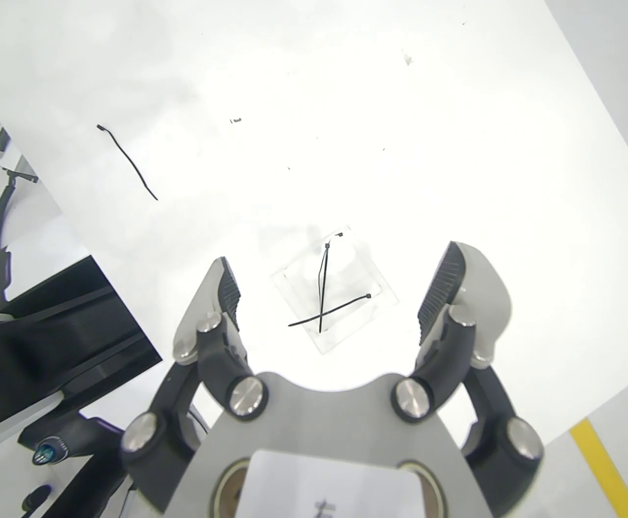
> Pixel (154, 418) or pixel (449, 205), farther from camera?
Pixel (449, 205).
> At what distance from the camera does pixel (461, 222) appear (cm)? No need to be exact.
About 25 centimetres.
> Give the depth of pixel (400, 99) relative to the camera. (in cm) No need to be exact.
About 25 centimetres.
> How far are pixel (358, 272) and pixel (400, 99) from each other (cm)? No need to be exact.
About 20 centimetres.
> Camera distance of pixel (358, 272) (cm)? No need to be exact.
About 25 centimetres.
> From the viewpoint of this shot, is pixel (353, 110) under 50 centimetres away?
Yes.
